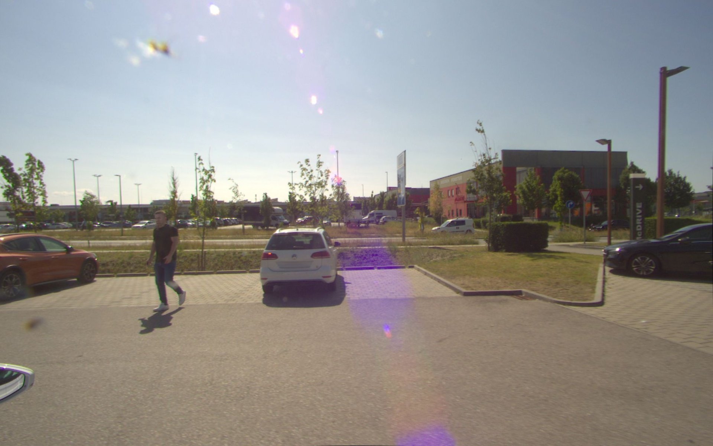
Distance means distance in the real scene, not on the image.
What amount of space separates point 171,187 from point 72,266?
15.9 m

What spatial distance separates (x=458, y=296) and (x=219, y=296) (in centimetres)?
535

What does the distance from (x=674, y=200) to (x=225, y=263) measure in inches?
2623

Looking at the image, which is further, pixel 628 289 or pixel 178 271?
pixel 628 289

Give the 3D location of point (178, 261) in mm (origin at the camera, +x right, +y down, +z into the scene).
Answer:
(-3437, 588, 7027)

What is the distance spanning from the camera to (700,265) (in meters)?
9.13

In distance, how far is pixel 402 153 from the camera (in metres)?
24.9

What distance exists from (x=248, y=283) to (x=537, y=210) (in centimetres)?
5950

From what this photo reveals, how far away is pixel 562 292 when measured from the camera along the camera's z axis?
7.69m

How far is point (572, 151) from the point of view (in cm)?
6016

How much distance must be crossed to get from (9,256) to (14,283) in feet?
1.99

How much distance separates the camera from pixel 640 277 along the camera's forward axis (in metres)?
9.78

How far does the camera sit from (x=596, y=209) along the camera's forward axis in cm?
6422

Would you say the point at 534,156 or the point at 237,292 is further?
the point at 534,156

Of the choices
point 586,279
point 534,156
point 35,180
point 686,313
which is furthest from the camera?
point 534,156

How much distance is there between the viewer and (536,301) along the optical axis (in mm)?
7273

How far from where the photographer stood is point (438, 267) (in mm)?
12042

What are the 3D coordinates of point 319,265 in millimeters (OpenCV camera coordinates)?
(-802, 746, 7821)

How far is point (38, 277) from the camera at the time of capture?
9160 millimetres

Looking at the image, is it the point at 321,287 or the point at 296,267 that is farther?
the point at 321,287

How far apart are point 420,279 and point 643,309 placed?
5.08 meters

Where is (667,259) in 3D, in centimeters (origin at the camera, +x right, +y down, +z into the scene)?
(813, 74, 954)

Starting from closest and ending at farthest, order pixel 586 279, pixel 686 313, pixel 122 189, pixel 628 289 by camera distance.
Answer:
pixel 686 313
pixel 628 289
pixel 586 279
pixel 122 189
